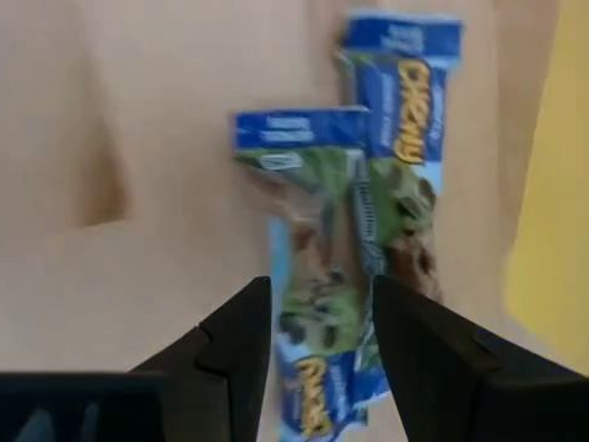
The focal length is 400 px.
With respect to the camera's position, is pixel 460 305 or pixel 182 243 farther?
pixel 460 305

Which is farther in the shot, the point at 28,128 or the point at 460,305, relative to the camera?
the point at 460,305

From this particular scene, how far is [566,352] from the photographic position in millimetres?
190

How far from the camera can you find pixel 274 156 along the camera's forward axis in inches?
4.68

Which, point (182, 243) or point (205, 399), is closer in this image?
point (205, 399)

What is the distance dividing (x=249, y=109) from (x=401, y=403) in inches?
3.68

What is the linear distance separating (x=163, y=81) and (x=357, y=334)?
10.2 centimetres

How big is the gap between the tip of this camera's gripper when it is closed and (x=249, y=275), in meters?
0.04

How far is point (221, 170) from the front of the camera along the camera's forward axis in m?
0.13

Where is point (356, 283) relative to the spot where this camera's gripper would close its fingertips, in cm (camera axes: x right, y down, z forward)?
(1.3, 0.2, 2.2)

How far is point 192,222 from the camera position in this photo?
12.9 cm

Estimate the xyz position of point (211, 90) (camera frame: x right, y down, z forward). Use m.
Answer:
(-0.026, -0.041, 0.122)

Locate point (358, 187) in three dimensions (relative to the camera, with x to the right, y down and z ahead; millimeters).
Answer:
(21, -11, 128)

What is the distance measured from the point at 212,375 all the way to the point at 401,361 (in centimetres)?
4.6

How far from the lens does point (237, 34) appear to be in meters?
0.12

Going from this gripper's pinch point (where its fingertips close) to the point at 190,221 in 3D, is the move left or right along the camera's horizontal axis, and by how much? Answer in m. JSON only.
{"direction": "left", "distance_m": 0.041}

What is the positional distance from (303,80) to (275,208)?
0.143 ft

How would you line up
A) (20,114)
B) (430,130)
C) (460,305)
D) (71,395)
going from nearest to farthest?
(71,395) < (20,114) < (430,130) < (460,305)

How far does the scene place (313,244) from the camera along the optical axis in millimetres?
126

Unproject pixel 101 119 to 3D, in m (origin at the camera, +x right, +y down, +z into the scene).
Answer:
(-0.058, -0.030, 0.115)

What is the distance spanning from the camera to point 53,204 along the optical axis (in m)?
0.12

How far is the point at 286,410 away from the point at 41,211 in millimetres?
103

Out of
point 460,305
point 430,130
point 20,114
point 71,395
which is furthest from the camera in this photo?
point 460,305

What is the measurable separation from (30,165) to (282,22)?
0.09 metres

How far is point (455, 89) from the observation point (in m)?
0.15

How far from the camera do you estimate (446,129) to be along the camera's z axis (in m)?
0.15

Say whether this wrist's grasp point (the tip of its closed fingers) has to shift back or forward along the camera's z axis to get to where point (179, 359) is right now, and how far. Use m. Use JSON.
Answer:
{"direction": "back", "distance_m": 0.049}
